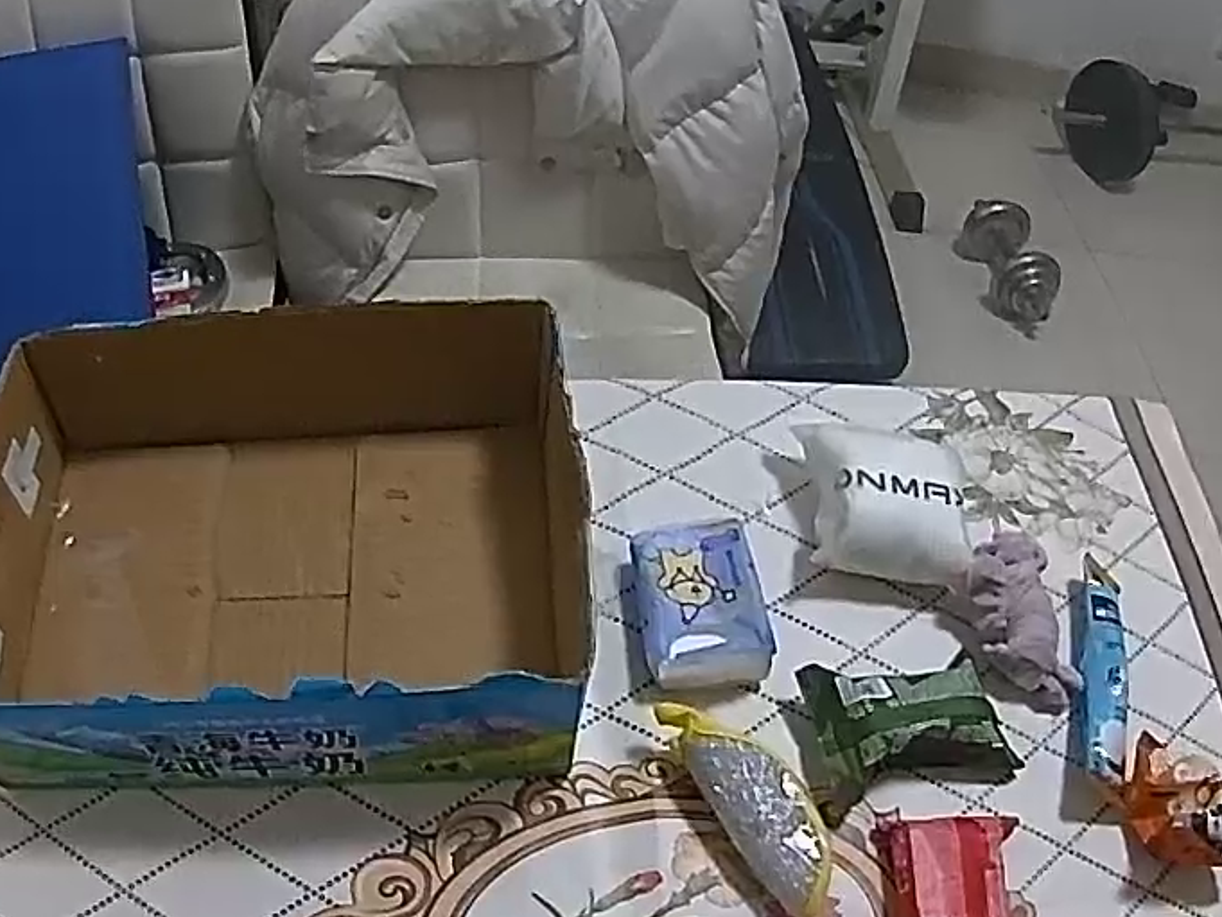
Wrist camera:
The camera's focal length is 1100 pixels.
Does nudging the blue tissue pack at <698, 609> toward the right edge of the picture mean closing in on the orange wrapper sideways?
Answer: yes
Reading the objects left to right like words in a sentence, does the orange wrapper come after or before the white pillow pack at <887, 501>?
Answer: after
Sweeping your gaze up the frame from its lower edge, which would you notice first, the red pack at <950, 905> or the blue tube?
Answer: the red pack
